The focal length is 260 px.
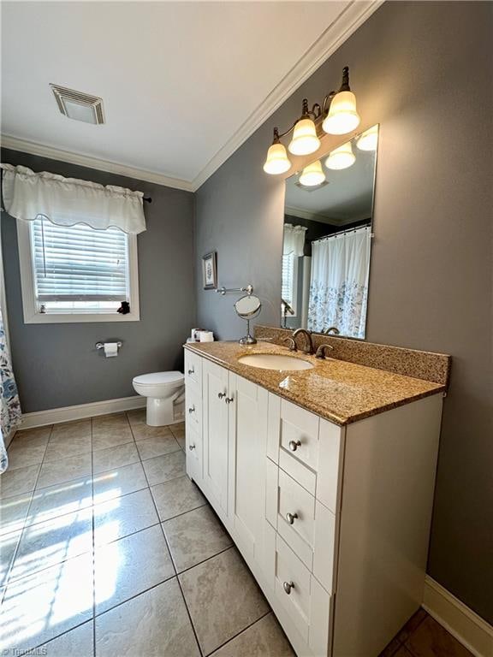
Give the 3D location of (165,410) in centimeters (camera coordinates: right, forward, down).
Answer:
(-75, 239, 76)

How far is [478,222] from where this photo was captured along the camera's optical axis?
80 cm

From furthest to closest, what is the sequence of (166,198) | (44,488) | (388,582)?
(166,198)
(44,488)
(388,582)

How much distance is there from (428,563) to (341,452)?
2.75ft

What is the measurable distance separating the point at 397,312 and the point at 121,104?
6.70ft

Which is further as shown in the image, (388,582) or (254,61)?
(254,61)

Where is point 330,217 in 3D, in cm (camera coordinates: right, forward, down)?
(43, 130, -56)

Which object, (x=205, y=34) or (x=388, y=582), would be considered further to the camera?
(x=205, y=34)

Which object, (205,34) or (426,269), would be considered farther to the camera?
(205,34)

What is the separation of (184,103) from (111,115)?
1.75ft

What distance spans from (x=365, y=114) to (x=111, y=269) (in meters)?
2.32

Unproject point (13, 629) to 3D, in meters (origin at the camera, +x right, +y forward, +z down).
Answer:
(-0.81, 0.90, 1.05)

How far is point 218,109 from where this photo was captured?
1678 millimetres

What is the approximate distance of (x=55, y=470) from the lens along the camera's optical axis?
1760 millimetres

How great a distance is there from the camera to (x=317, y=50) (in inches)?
49.1

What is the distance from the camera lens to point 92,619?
0.93m

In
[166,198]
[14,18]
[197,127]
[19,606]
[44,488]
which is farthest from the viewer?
[166,198]

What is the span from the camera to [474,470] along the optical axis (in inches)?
33.2

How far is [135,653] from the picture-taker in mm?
839

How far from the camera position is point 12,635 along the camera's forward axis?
88cm

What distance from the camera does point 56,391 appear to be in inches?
93.4

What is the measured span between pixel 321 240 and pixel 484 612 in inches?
60.6

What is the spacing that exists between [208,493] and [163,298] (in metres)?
1.94
